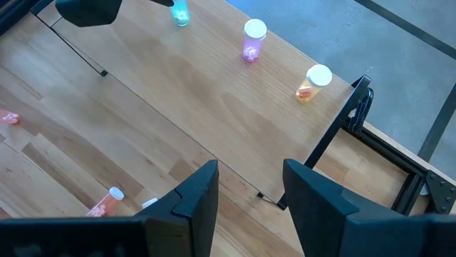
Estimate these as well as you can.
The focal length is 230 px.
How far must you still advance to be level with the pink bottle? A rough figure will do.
about 8 inches

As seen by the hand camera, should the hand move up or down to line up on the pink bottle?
up

